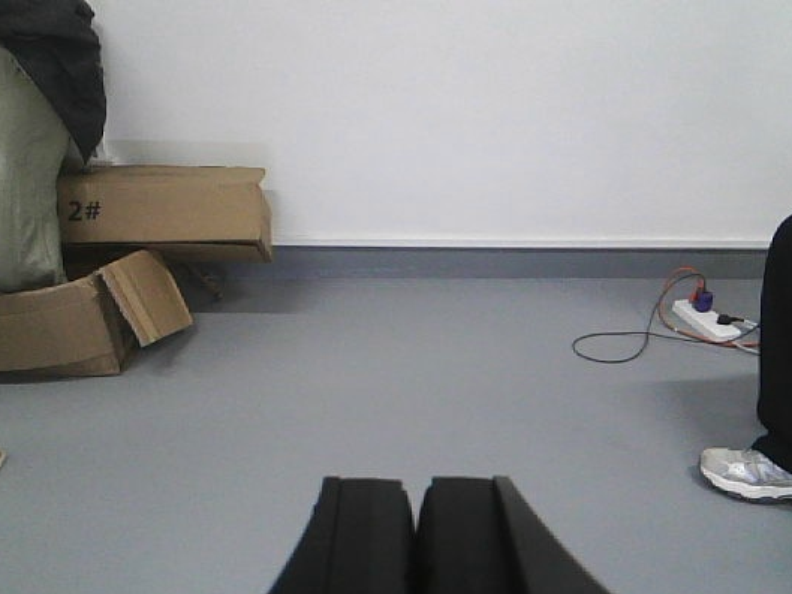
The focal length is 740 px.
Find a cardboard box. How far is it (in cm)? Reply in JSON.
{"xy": [192, 213], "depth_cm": 191.9}
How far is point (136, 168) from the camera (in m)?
2.08
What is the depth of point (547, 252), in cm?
232.5
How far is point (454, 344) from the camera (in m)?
2.00
